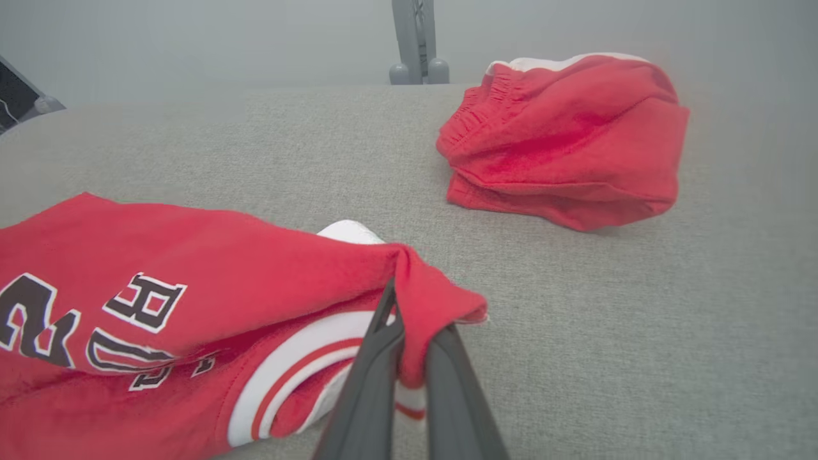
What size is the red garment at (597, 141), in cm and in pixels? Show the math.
True size ≈ 12.6 cm
Endpoints: (448, 120), (680, 153)
Size in the image = √((680 − 448)² + (153 − 120)²) = 234 px
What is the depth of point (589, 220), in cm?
19.3
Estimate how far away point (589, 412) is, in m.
0.152
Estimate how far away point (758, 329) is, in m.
0.163
